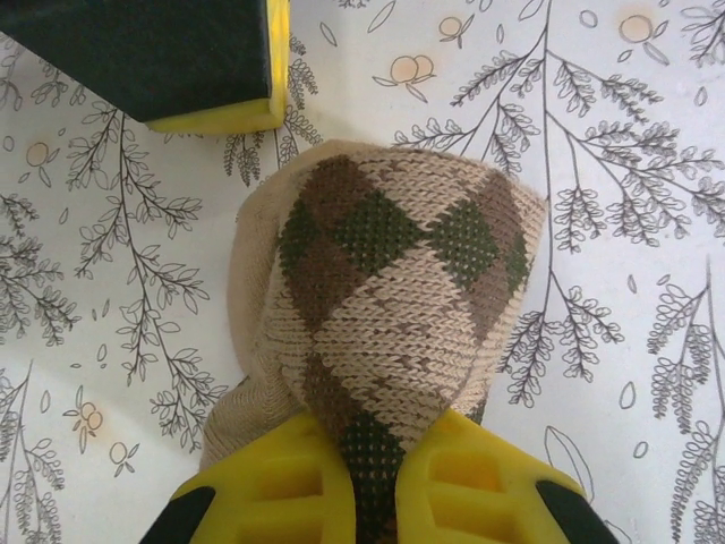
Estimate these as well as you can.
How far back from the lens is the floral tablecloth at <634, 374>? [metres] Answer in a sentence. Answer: In this image, the depth of the floral tablecloth at <634, 374> is roughly 0.11 m.
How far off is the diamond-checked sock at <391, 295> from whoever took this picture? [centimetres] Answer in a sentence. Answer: The diamond-checked sock at <391, 295> sits 7 cm from the camera.
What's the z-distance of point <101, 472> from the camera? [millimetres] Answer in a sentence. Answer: Measured from the camera, point <101, 472> is 131 mm away.
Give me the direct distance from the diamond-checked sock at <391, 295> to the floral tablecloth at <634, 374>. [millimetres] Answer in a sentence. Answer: distance from the diamond-checked sock at <391, 295> to the floral tablecloth at <634, 374> is roughly 81 mm
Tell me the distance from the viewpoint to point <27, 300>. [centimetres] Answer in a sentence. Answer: Point <27, 300> sits 15 cm from the camera.
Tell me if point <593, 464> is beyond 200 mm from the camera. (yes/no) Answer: no
